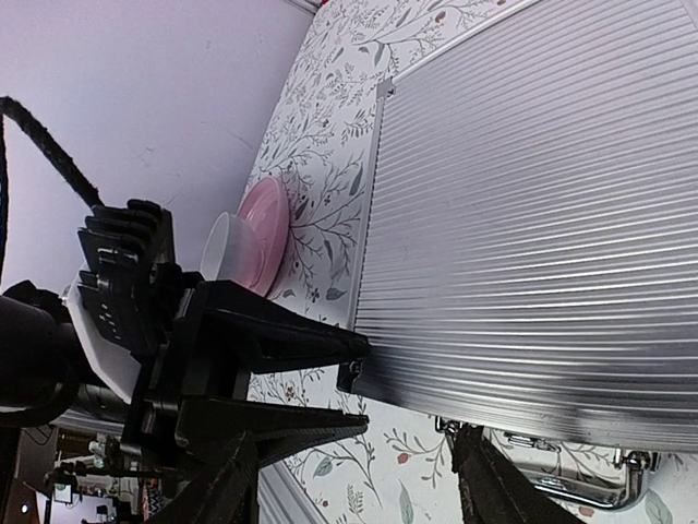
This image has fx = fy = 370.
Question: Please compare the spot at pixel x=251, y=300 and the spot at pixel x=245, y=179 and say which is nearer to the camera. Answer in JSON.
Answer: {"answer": "spot at pixel x=251, y=300"}

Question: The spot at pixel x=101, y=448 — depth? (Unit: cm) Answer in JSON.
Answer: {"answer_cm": 91.1}

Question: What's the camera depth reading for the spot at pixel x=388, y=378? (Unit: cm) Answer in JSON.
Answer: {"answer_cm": 16.7}

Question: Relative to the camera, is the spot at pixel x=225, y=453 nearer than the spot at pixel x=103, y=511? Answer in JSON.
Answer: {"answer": true}

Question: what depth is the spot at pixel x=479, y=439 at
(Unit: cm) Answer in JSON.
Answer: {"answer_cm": 8.0}

